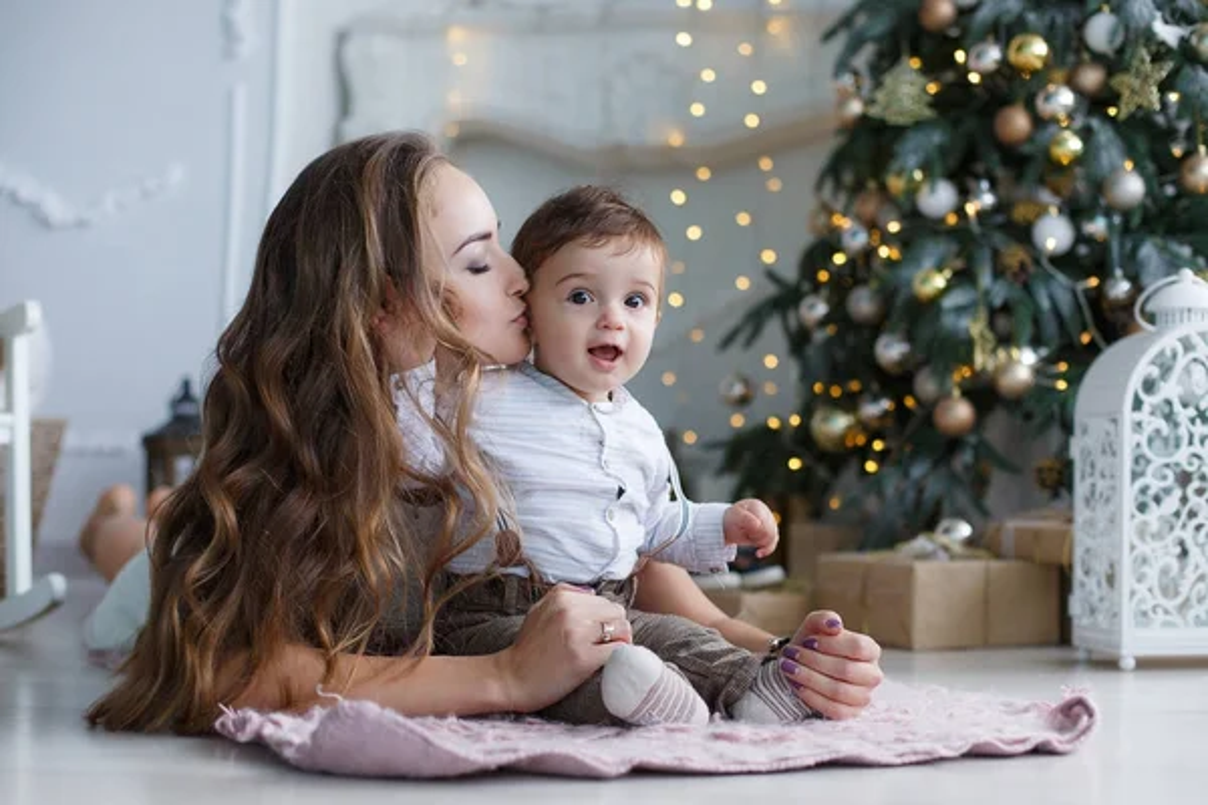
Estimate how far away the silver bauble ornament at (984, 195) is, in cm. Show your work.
Opposite edges: (983, 178), (983, 212)
Actual span: about 5.9 cm
Span in the image = 212 - 178 = 34 px
Focal length: about 1730 px
Distance from the camera = focal length * actual span / span in the image = 1730 * 5.9 / 34 = 300.2 cm
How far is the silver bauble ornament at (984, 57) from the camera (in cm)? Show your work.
Opposite edges: (967, 56), (1003, 56)
Actual span: about 6.2 cm
Span in the image = 1003 - 967 = 36 px
Distance from the camera = focal length * actual span / span in the image = 1730 * 6.2 / 36 = 297.9 cm
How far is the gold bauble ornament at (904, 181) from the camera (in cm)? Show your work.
Opposite edges: (884, 180), (923, 180)
Actual span: about 6.8 cm
Span in the image = 923 - 884 = 39 px
Distance from the camera = focal length * actual span / span in the image = 1730 * 6.8 / 39 = 301.6 cm
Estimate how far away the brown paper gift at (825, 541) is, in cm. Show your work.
Opposite edges: (786, 544), (858, 544)
Actual span: about 14.3 cm
Span in the image = 858 - 786 = 72 px
Distance from the camera = focal length * actual span / span in the image = 1730 * 14.3 / 72 = 343.6 cm
